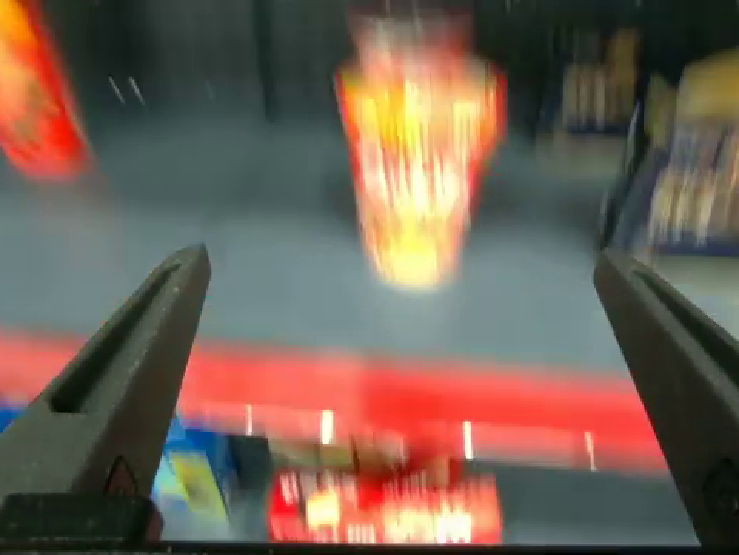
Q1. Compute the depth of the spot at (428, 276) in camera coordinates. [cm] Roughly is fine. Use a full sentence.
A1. From the viewpoint of this photo, the spot at (428, 276) is 33 cm away.

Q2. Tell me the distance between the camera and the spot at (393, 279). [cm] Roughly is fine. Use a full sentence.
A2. From where the picture was taken, the spot at (393, 279) is about 33 cm away.

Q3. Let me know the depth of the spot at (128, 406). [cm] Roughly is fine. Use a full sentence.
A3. Measured from the camera, the spot at (128, 406) is 8 cm away.

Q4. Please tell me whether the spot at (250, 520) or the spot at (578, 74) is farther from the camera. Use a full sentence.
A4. Of the spot at (250, 520) and the spot at (578, 74), the one with the larger depth is the spot at (250, 520).

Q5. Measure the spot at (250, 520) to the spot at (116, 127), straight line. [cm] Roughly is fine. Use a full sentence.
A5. As the crow flies, the spot at (250, 520) to the spot at (116, 127) is 43 cm.

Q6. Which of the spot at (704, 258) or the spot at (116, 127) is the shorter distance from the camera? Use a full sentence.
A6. Comparing how far the spot at (704, 258) and the spot at (116, 127) are from the camera, the nearer is the spot at (704, 258).

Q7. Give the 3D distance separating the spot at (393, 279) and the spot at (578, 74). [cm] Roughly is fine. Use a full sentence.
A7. The segment joining the spot at (393, 279) and the spot at (578, 74) has a length of 28 cm.

